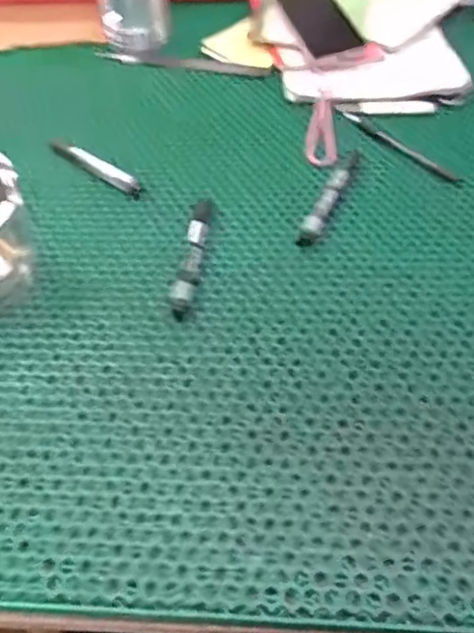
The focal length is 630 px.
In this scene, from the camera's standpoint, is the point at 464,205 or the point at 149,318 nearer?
the point at 149,318

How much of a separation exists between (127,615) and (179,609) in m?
0.03

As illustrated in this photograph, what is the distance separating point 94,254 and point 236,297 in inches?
5.59

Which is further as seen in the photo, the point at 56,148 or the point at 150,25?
the point at 150,25

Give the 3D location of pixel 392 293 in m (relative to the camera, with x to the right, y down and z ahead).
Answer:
(0.132, -0.021, 0.550)

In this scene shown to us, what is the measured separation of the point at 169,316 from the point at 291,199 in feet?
0.65

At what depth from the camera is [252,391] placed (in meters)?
0.48

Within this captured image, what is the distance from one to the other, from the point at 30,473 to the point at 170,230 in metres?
0.26

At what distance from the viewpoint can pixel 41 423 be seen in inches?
18.13

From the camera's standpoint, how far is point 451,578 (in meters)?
0.40

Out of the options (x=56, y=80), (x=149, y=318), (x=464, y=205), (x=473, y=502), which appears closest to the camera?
(x=473, y=502)

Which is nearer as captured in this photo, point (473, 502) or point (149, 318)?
point (473, 502)

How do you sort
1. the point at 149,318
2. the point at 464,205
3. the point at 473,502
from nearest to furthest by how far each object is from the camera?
the point at 473,502 → the point at 149,318 → the point at 464,205

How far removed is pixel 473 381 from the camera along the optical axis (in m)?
0.49

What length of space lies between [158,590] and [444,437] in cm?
22.0

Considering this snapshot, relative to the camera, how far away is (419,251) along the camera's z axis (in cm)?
59.4

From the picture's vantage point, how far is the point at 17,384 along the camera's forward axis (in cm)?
48.1

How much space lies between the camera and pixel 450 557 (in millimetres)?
410

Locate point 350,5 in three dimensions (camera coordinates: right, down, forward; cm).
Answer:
(15.8, -43.6, 86.4)

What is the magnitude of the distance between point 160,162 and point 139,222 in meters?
0.10

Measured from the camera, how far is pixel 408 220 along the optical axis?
618 millimetres

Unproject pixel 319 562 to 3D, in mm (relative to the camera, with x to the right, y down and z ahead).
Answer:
(50, 150, 406)

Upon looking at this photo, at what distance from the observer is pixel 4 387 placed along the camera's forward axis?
1.570 ft
